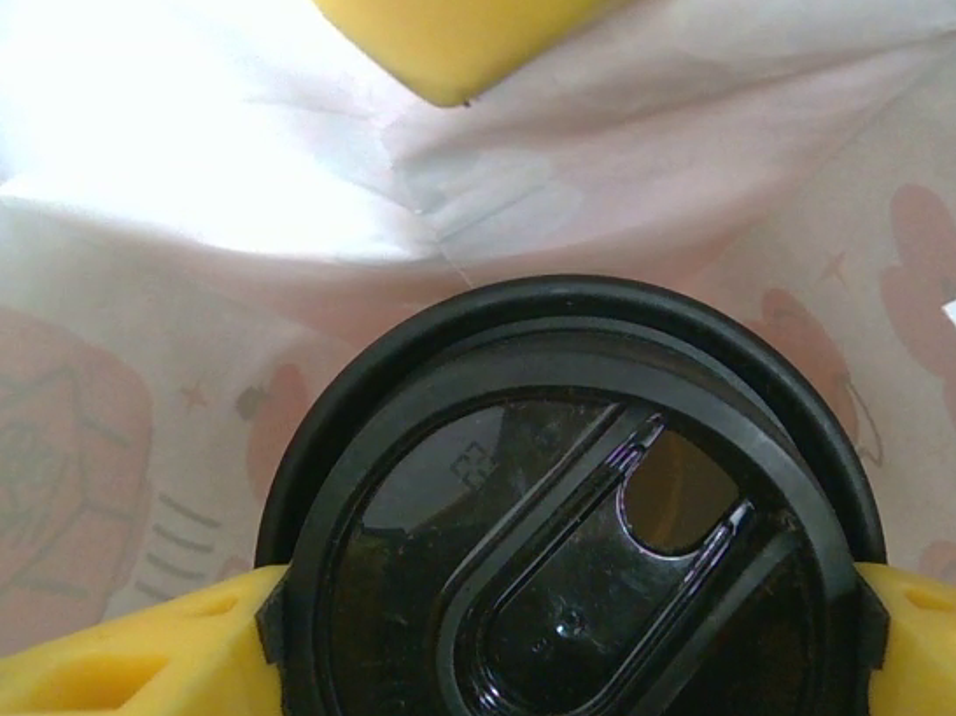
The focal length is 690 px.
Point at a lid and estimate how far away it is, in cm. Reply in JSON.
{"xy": [569, 550], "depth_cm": 8.5}
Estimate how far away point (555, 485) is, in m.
0.083
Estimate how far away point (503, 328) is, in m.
0.092
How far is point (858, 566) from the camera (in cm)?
8.8
